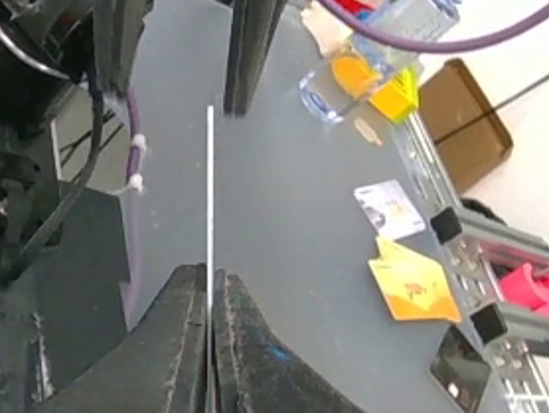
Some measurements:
Check: the spot at pixel (336, 165) nearer than 0.51 m to camera? Answer yes or no.
Answer: No
What is the distance between the camera and the spot at pixel (526, 247)?
Answer: Roughly 0.841 m.
Can you estimate how far the spot at pixel (372, 263) is from the spot at pixel (538, 64)?
Answer: Around 2.039 m, point to point.
